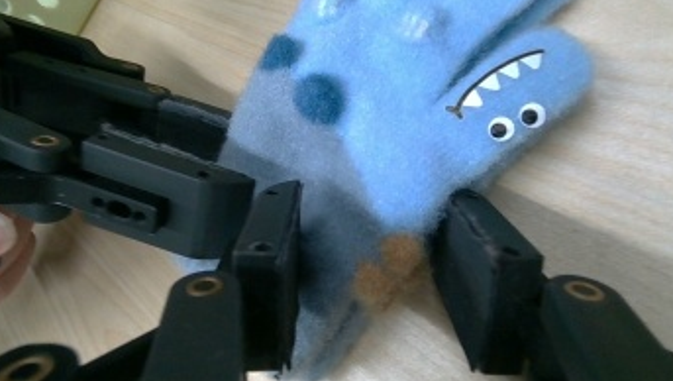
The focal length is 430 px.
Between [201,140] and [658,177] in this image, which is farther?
[201,140]

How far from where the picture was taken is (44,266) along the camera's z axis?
0.644 feet

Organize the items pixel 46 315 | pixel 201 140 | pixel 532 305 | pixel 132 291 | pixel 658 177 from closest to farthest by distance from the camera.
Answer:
pixel 532 305, pixel 658 177, pixel 201 140, pixel 132 291, pixel 46 315

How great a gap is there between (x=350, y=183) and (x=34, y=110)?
10.9 cm

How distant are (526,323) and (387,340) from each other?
0.05 metres

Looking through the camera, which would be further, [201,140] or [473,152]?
[201,140]

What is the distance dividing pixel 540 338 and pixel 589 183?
0.05 meters

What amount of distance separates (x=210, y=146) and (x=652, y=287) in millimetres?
121

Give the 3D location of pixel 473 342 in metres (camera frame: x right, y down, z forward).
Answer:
(0.024, 0.027, 0.076)

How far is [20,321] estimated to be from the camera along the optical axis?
7.67 inches

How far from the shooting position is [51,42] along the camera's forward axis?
14.9 centimetres

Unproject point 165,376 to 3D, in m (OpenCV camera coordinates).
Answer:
(-0.020, 0.022, 0.049)

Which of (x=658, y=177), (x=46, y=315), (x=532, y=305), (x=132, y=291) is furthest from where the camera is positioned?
(x=46, y=315)

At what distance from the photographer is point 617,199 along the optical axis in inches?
3.80

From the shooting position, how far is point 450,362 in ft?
0.34

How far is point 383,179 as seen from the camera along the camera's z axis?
110mm

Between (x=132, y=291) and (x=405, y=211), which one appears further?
(x=132, y=291)

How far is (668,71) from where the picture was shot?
0.10 m

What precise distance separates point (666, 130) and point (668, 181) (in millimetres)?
12

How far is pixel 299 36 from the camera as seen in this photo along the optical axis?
13.0cm

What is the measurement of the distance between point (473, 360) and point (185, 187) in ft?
0.23

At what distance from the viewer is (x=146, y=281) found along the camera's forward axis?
16.1 cm

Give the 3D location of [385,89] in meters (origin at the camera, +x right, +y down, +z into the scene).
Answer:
(0.013, -0.027, 0.116)
